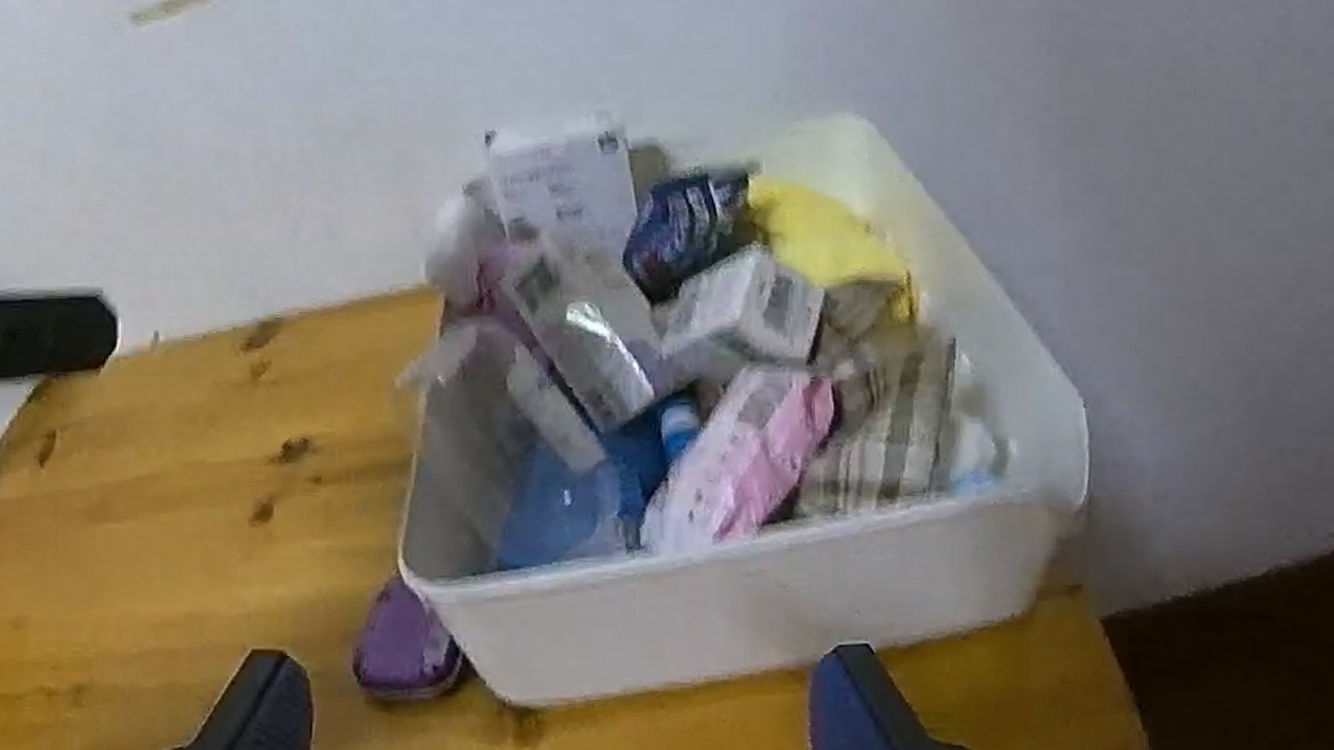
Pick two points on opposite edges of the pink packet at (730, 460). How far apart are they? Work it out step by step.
Real span ~ 4.0 cm
Opposite edges: (697, 438), (785, 498)
Span in the image = sqrt((785 - 697)**2 + (498 - 438)**2) = 107 px
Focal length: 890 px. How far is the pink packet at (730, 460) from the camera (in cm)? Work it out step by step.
Distance = focal length * real span / span in the image = 890 * 4.0 / 107 = 33.3 cm
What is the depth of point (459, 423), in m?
0.356
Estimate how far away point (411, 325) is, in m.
0.582
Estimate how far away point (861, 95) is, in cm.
52.3
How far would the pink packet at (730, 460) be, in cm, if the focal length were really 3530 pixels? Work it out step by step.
Distance = focal length * real span / span in the image = 3530 * 4.0 / 107 = 132.0 cm
